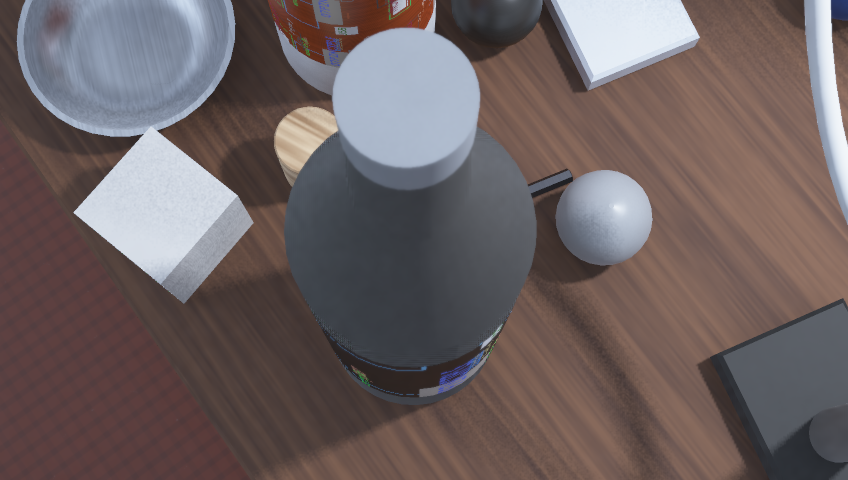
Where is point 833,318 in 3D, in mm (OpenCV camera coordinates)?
(183, 35, 514)

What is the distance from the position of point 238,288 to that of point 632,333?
182mm

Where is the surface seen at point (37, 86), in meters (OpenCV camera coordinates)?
(-0.177, -0.070, 0.528)

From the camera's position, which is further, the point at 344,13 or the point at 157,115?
the point at 157,115

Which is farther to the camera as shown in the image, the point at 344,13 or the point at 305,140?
the point at 305,140

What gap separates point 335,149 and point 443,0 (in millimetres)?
258

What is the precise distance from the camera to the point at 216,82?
1.735ft

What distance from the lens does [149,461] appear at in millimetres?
1185

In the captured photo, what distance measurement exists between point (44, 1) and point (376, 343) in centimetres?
30.1

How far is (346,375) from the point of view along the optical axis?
0.522 m

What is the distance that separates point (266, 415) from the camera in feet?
1.699

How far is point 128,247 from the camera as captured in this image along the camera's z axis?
0.484 m

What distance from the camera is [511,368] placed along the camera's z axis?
1.716 ft

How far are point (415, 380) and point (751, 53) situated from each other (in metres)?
0.259

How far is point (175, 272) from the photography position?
1.600ft

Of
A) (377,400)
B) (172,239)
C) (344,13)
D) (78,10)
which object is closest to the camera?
(344,13)

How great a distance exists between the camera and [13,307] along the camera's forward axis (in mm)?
1220
